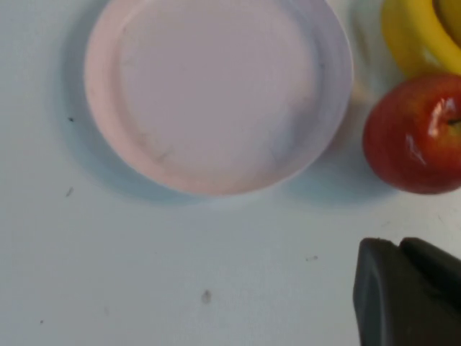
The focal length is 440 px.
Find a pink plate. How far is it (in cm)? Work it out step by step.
Pixel: (217, 94)
Endpoints: (86, 97), (348, 97)
Size in the image = 348 - 86 = 262 px
Real size ~ 18.6 cm
Distance from the camera = focal length * real size / size in the image = 440 * 18.6 / 262 = 31.2 cm
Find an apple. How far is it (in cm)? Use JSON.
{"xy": [413, 138], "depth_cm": 25.6}
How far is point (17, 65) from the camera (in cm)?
31.7
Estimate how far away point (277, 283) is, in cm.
30.1
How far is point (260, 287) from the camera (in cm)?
29.9
